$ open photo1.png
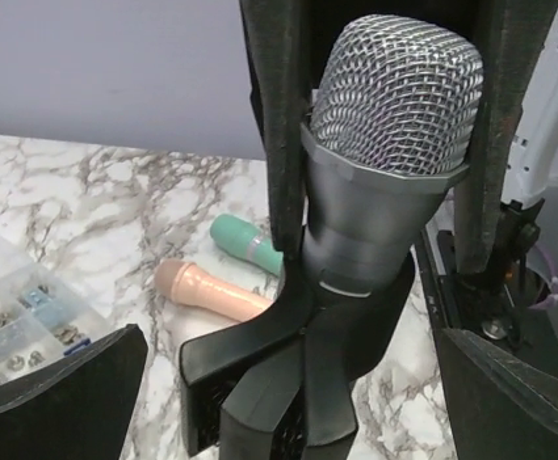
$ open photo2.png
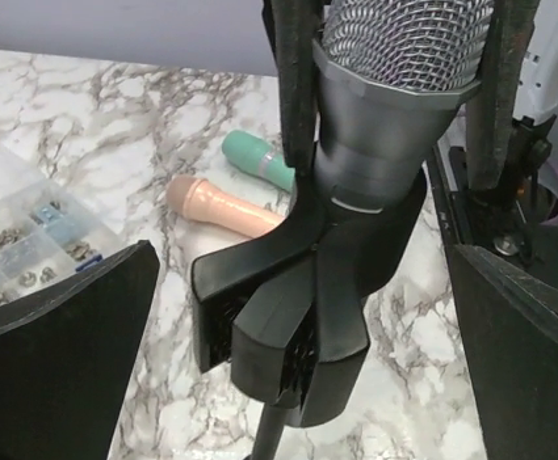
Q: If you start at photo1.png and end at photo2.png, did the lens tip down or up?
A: down
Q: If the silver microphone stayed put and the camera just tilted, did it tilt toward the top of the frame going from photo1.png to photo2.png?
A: no
